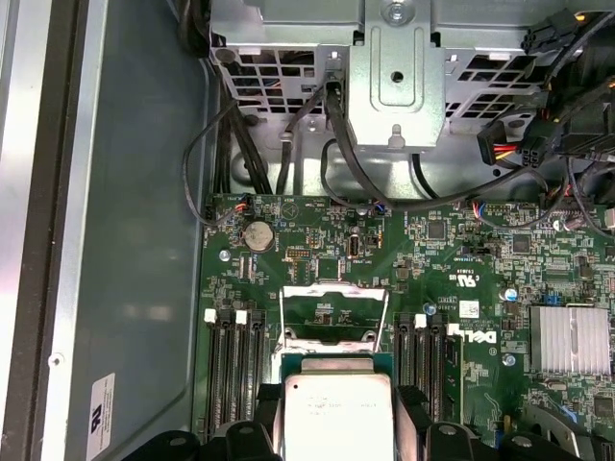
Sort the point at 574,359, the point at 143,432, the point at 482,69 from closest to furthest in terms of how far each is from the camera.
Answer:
the point at 143,432
the point at 482,69
the point at 574,359

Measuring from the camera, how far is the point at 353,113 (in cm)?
18.9

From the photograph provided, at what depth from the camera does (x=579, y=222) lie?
0.26 m

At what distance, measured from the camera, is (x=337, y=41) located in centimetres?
19.6

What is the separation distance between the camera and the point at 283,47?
19.9cm

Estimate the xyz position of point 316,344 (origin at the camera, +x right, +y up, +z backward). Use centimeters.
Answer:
(0.7, -7.1, -24.9)

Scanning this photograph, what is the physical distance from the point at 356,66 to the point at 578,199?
180mm

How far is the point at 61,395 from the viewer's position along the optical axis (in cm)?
11.4

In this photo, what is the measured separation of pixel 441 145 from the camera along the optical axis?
0.930 ft

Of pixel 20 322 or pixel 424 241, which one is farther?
pixel 424 241

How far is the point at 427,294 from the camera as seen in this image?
0.26 metres

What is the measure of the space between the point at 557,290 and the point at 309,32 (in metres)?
0.23

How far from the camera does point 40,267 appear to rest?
117mm

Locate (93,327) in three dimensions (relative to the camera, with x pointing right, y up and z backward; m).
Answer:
(-0.080, -0.035, -0.142)

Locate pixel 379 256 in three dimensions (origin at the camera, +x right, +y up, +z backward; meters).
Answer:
(0.050, -0.014, -0.263)

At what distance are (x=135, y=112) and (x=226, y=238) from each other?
0.12m

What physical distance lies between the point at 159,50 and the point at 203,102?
3.12 inches

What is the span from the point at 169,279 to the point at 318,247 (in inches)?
3.94

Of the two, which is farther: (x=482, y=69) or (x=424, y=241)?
(x=424, y=241)

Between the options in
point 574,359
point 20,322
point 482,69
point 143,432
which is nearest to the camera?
point 20,322

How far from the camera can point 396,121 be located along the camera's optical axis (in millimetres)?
188

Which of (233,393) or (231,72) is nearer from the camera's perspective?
(231,72)

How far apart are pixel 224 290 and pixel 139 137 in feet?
0.41
